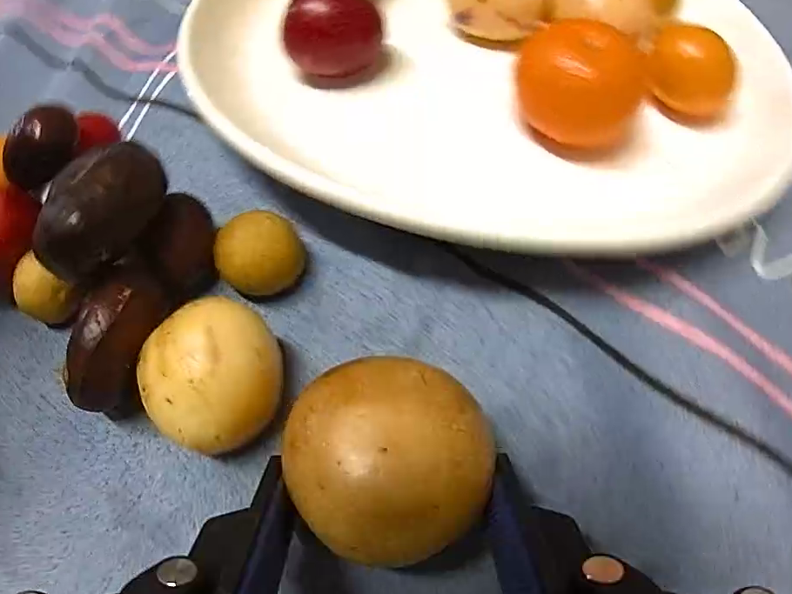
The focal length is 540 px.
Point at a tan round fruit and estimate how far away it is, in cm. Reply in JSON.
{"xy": [387, 443], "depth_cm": 9.8}
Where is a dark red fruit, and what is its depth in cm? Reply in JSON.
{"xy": [334, 30], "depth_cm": 16.5}
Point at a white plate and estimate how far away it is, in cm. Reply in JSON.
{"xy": [426, 149], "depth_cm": 17.3}
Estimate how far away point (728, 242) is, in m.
0.155
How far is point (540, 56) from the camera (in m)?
0.151
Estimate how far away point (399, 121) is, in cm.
18.0
